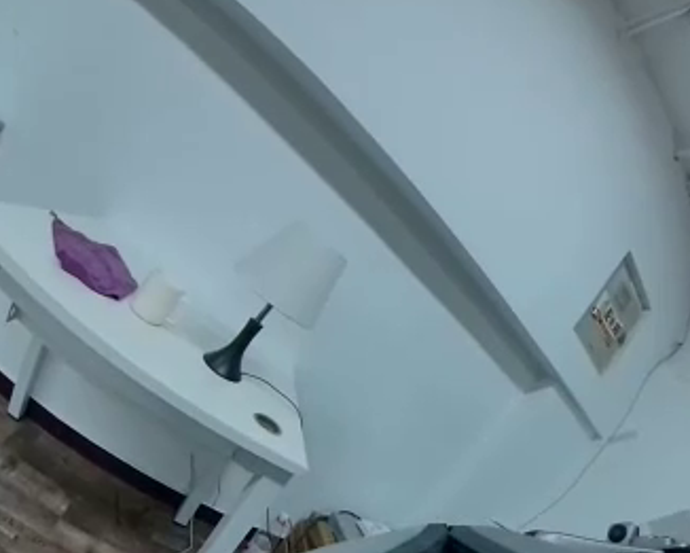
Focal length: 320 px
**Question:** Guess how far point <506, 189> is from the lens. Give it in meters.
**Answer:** Approx. 1.060 m.

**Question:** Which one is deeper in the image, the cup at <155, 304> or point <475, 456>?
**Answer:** Point <475, 456>.

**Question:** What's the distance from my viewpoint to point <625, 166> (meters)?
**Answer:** Approx. 1.184 m.

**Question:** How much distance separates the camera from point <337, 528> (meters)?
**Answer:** Approx. 0.972 m.

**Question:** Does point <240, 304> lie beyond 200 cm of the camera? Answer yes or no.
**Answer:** No.

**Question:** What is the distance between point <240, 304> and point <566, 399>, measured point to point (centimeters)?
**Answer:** Approx. 150.3 cm.

